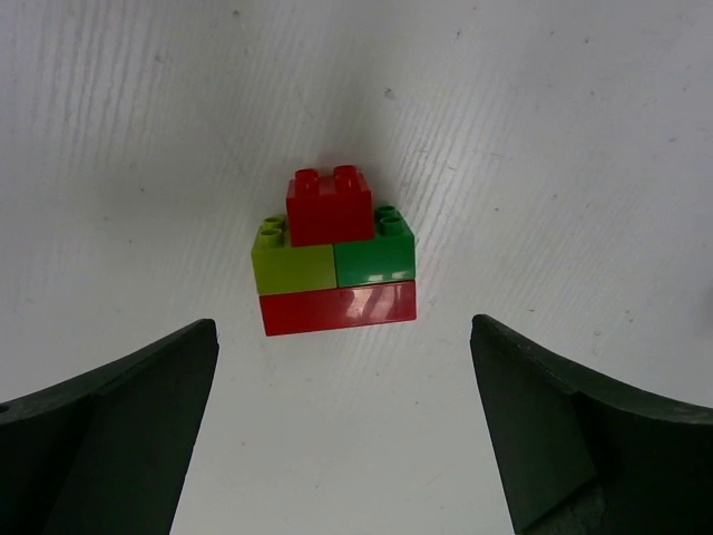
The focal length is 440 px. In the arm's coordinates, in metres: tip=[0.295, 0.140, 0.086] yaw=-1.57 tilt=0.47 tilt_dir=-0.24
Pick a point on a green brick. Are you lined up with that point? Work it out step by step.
Green brick: at (285, 268)
Going straight down, the gripper lands at: (336, 289)
Error right in the image: about -0.019 m
Error up in the image: about 0.011 m
Image right, in the arm's axes = (cos(yaw), sin(yaw)) = (cos(-1.57), sin(-1.57)) = (0.001, -1.000)
Image up, in the arm's axes = (-sin(yaw), cos(yaw)) = (1.000, 0.001)
Move = error right * image right + error up * image up = -0.019 * (0.001, -1.000) + 0.011 * (1.000, 0.001) = (0.011, 0.019) m
Goal = tip + move = (0.295, 0.140) + (0.011, 0.019) = (0.306, 0.159) m
Length of the move = sqrt(0.011^2 + 0.019^2) = 0.022 m
Lined up (within 0.02 m)? 0.022 >= 0.02, so no
